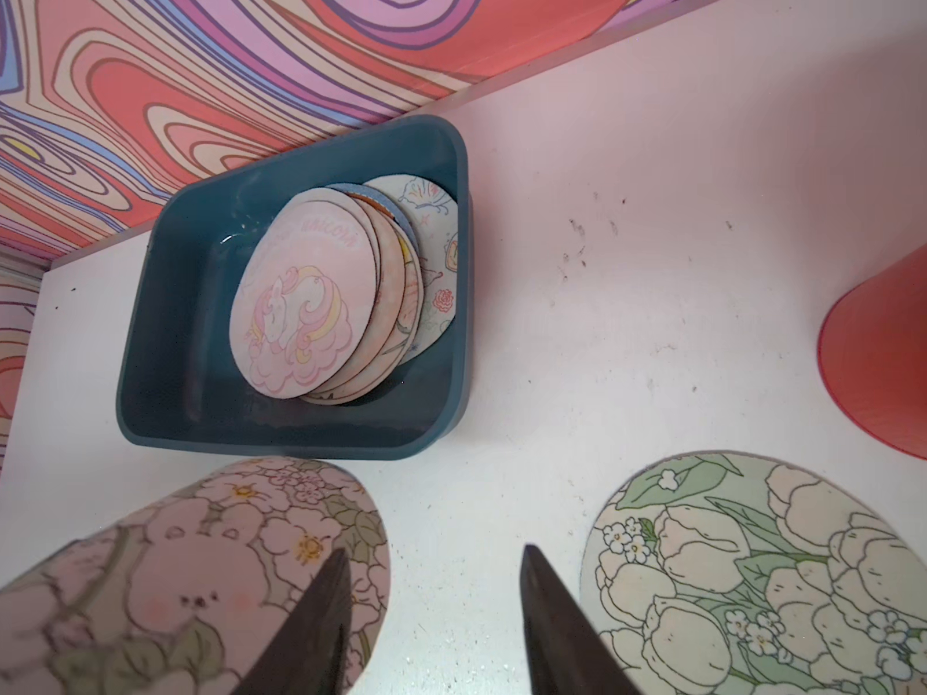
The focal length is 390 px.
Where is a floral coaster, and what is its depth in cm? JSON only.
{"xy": [752, 585], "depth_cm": 23.0}
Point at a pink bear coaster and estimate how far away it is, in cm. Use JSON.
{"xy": [303, 300], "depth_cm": 35.8}
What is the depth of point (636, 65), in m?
0.341
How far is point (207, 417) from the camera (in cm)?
41.0
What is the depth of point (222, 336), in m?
0.432
